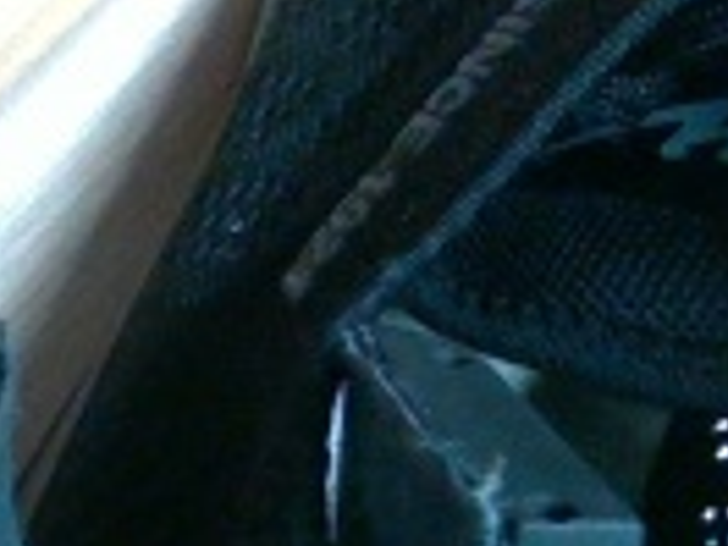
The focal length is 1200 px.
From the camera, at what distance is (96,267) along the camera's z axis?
0.640 feet

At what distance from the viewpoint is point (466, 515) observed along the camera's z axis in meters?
0.082

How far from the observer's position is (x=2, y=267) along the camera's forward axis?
0.190m

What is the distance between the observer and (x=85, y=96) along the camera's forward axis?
0.204 metres

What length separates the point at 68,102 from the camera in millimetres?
202

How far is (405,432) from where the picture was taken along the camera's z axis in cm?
9.3

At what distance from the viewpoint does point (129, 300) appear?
19.5 centimetres
